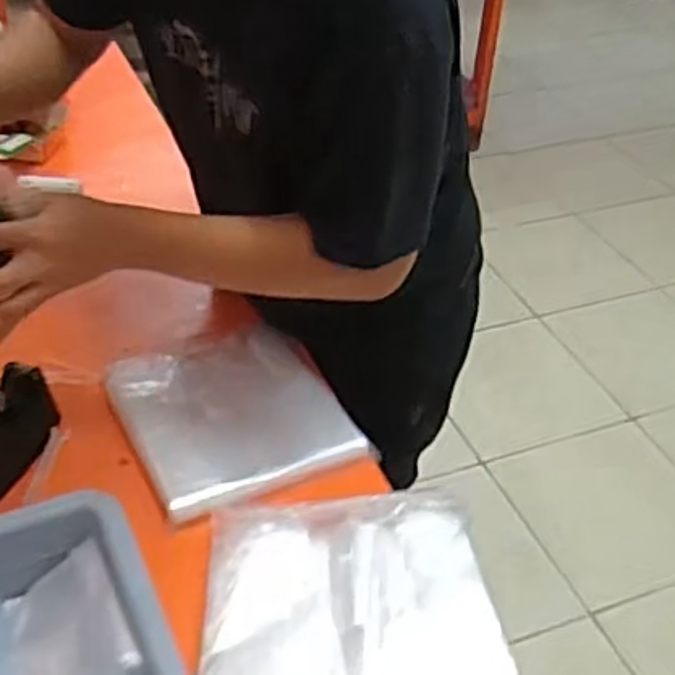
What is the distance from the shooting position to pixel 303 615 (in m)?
0.76

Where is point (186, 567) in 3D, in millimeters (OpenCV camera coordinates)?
(-133, 203, 815)

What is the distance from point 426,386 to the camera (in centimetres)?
109.4

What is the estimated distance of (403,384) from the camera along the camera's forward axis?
1.08m

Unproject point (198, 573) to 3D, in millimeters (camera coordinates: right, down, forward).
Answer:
(-122, 207, 812)

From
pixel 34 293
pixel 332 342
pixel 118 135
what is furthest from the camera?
pixel 118 135

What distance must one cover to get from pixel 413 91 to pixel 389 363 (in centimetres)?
39.8

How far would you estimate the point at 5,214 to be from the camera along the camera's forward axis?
758mm

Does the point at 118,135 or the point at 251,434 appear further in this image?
the point at 118,135

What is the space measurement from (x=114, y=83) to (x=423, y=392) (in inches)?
27.76

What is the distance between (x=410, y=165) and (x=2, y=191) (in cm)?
34.3

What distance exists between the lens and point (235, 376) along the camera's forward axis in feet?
3.30

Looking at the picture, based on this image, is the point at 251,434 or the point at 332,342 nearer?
the point at 251,434

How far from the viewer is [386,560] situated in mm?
804

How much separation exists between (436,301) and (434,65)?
1.149 feet

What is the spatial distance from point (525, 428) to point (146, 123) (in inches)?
46.81

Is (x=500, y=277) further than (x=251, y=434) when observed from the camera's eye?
Yes

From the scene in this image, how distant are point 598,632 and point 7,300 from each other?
1.44 m

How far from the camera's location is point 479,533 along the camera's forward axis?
2.04m

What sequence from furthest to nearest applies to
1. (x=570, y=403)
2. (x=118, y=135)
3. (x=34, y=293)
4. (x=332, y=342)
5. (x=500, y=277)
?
(x=500, y=277), (x=570, y=403), (x=118, y=135), (x=332, y=342), (x=34, y=293)

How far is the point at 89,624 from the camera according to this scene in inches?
28.15

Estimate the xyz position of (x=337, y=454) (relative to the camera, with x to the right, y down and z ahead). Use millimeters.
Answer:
(0, 117, 934)

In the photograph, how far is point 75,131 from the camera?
1.41m
